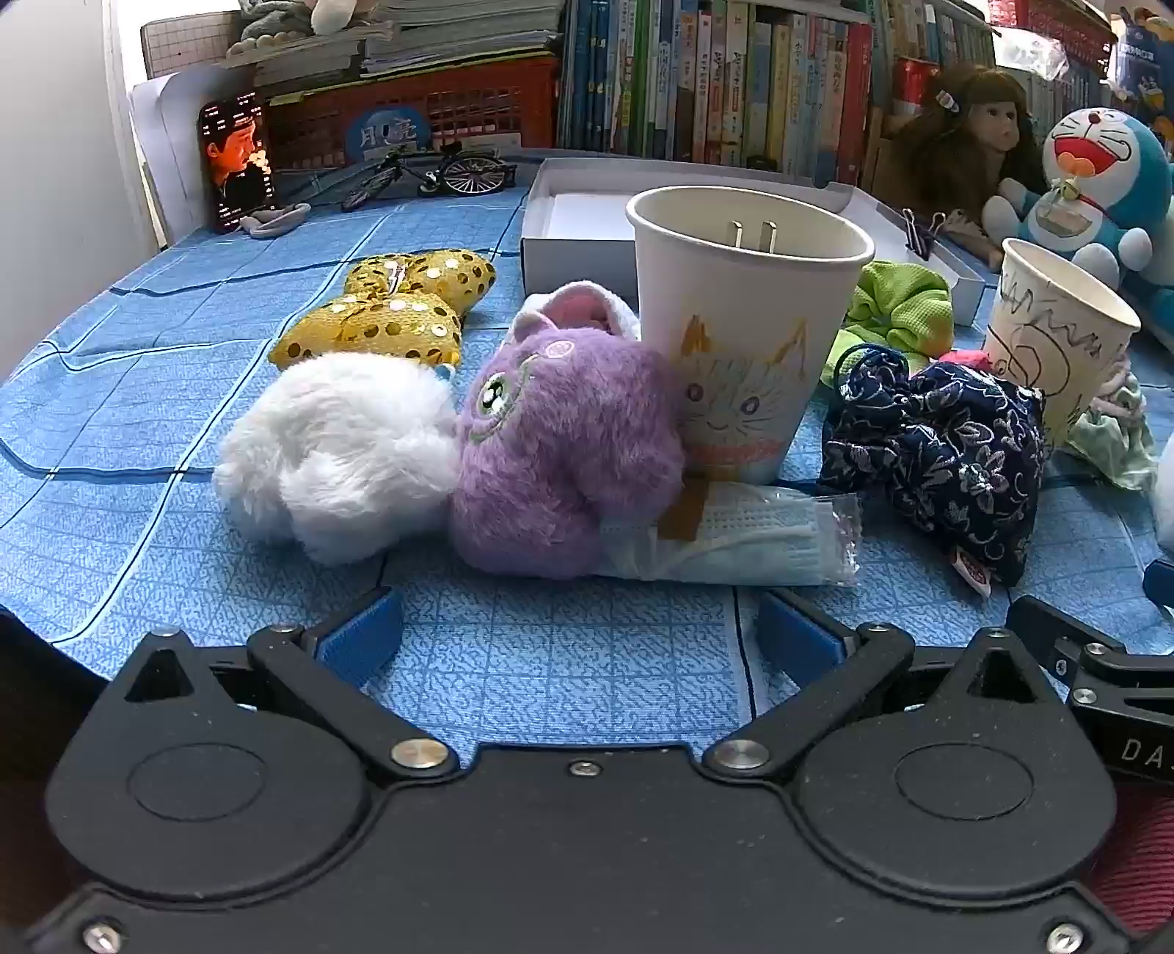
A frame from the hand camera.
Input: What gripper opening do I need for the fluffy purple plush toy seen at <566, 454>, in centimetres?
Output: ~6.6 centimetres
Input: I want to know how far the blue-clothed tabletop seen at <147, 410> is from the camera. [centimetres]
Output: ~22.1 centimetres
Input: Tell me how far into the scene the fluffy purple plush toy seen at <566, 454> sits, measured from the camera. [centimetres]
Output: ~14.6 centimetres
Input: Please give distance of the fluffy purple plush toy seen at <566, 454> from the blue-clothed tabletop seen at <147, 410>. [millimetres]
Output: ~240 millimetres
